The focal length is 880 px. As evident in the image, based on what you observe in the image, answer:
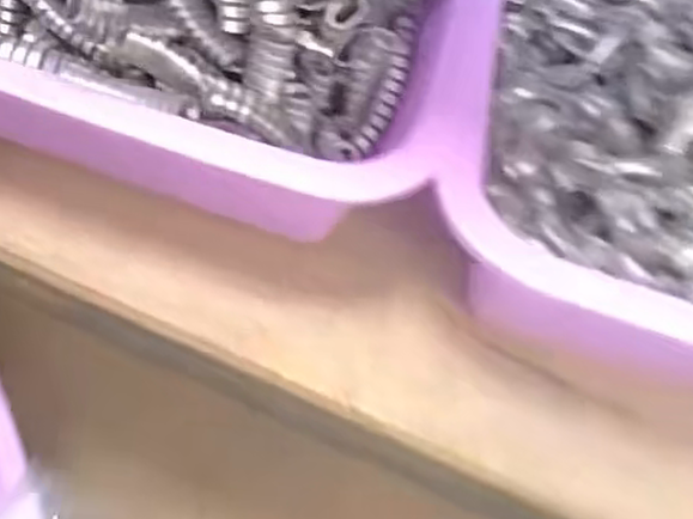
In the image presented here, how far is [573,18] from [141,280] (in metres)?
0.19

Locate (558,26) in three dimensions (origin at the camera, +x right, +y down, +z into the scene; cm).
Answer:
(8.2, -9.2, 34.5)

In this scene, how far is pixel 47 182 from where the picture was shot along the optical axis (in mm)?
337

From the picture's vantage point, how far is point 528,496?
0.31m

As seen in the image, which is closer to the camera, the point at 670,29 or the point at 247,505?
the point at 670,29

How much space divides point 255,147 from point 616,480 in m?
0.17

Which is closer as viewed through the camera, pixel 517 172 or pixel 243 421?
pixel 517 172

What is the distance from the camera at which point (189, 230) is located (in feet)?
1.10

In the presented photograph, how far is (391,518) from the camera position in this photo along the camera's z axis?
635 mm

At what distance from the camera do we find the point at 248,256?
337 millimetres

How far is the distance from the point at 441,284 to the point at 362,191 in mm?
89

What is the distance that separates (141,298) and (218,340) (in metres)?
0.03

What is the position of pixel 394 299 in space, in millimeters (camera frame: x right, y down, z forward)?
(17, 14, 340)

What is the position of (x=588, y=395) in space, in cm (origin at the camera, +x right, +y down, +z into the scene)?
(8.4, 4.6, 33.5)

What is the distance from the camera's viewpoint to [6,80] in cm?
26.0

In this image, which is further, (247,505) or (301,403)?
(247,505)

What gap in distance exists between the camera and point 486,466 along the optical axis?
315 mm

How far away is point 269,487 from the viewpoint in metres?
0.66

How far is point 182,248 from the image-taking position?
33.3cm

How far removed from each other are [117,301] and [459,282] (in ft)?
0.42

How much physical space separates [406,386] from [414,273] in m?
0.04
